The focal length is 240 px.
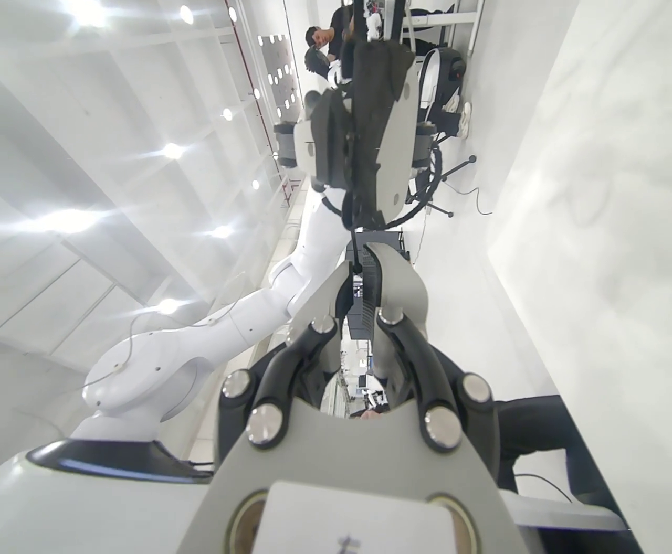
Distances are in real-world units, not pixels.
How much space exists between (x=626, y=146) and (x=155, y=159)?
4873mm

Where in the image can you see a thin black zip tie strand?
[356,255]

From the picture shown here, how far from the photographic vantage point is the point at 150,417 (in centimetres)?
34.7

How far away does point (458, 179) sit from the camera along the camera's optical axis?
93.10 inches

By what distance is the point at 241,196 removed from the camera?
4.862 metres

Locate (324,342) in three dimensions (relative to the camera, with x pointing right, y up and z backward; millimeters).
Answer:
(-11, -30, -83)

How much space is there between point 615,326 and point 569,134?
0.179m

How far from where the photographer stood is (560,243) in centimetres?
23.3

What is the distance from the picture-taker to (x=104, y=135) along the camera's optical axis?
3029 mm

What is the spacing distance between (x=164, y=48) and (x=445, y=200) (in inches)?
188.80

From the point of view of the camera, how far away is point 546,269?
251mm

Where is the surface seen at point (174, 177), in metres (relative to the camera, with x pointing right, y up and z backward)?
(-2.913, 1.304, -3.740)

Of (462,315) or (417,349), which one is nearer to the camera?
(417,349)

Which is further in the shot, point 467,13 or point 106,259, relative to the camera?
point 106,259

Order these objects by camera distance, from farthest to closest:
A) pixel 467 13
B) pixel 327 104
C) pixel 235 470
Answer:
pixel 467 13
pixel 327 104
pixel 235 470

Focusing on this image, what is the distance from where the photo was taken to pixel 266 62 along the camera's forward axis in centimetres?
501.8

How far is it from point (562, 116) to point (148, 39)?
212.44 inches

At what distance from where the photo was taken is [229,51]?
4635 mm
